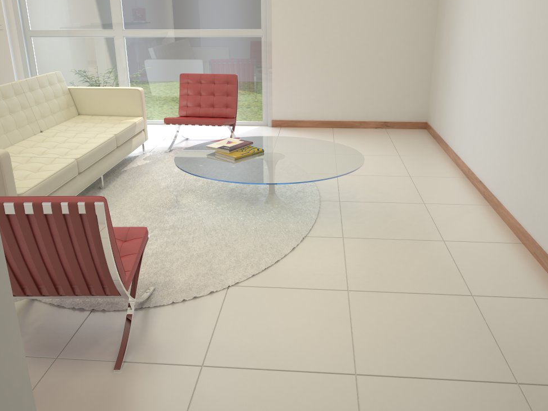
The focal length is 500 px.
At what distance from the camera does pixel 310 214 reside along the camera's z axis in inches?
155

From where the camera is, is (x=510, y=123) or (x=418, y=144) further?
(x=418, y=144)

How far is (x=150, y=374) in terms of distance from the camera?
90.2 inches

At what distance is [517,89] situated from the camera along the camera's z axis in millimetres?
3582

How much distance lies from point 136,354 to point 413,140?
4.57 metres

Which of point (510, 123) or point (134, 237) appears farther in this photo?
point (510, 123)

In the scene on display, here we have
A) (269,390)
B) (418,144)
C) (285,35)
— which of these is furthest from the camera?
(285,35)

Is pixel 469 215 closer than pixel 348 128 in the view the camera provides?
Yes

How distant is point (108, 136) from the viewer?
15.0ft

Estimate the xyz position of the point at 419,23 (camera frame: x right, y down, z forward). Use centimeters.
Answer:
(181, -226, 609)

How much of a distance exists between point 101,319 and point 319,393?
4.05ft

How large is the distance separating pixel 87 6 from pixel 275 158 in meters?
4.12

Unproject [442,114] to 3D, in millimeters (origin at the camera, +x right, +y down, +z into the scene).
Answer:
(1958, -1059, 5735)

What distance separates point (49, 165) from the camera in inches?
148

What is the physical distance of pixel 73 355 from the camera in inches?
95.0

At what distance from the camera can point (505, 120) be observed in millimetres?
3812

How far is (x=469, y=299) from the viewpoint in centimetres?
282

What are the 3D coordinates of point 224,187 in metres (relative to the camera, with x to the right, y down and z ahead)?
(-0.45, -0.17, 4.53)

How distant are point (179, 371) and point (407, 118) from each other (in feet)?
16.9

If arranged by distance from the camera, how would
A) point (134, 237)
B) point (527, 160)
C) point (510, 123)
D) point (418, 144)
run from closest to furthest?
point (134, 237), point (527, 160), point (510, 123), point (418, 144)

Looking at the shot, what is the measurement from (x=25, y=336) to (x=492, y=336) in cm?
233

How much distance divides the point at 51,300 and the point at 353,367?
1.71 metres

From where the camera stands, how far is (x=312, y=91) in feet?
21.4
